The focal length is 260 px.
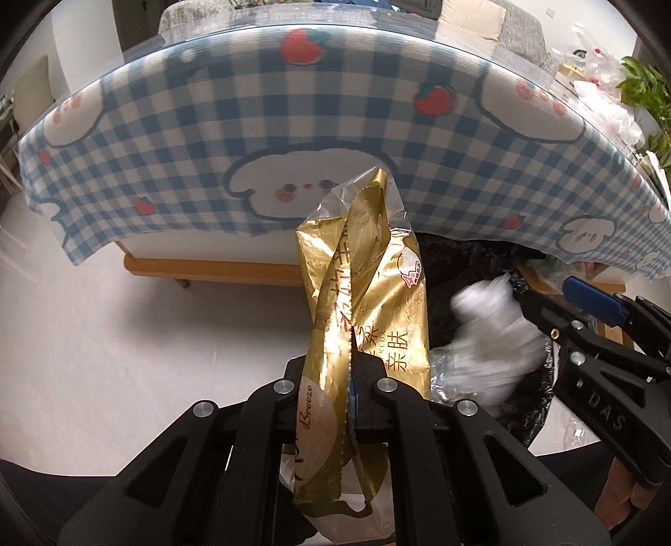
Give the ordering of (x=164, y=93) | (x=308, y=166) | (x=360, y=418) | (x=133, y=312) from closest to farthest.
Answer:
(x=360, y=418) < (x=164, y=93) < (x=308, y=166) < (x=133, y=312)

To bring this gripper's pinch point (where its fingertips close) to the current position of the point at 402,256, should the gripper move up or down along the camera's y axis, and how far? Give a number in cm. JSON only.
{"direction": "up", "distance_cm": 4.6}

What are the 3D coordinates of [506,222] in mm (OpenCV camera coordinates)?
(172, -53, 210)

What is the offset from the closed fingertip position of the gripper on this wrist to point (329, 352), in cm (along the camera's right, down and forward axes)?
(-0.1, -1.5, -6.5)

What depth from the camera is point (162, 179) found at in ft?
0.542

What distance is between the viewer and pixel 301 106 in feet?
0.410

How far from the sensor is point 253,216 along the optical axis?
0.702ft

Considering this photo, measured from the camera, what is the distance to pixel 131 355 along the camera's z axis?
425mm

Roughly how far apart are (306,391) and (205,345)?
1.572 ft

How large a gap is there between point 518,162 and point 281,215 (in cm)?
20.0

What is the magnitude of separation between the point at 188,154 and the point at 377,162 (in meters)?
0.134

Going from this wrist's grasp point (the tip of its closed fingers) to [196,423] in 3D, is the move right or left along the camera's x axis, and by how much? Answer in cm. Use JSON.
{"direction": "left", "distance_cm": 3.9}

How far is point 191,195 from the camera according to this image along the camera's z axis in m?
0.186

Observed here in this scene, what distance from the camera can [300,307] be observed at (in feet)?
1.684

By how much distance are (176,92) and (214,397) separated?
481 millimetres

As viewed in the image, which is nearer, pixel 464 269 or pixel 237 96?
pixel 237 96

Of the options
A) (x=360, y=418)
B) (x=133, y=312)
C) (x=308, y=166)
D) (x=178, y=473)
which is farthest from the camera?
(x=133, y=312)

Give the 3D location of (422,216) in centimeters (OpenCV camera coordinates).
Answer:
(7.9, -5.3, 21.7)

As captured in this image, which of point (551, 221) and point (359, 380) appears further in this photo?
point (551, 221)

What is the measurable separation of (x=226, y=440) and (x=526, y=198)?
26.5cm

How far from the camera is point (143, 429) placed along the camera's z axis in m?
0.359

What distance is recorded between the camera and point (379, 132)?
14.2cm

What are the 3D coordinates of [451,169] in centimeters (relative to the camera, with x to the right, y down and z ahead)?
(8.7, -7.7, 16.4)

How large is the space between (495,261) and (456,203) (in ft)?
0.404

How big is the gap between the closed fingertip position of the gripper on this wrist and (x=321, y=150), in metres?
0.120

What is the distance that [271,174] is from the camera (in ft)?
0.565
